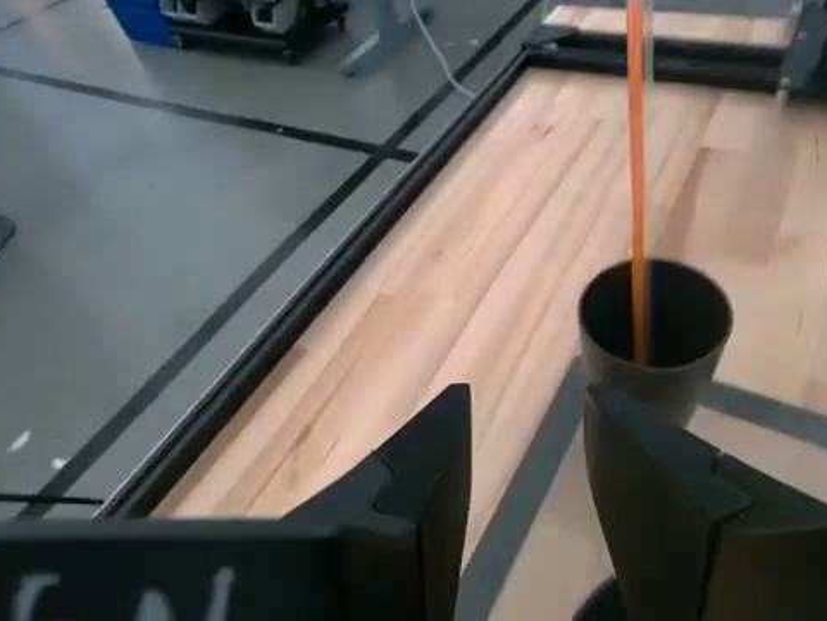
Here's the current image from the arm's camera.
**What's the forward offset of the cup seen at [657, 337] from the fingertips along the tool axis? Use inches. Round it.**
About 8 in.

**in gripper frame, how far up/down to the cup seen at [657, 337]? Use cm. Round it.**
Down: 7 cm.

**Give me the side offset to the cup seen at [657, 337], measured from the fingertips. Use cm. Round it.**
Right: 9 cm.

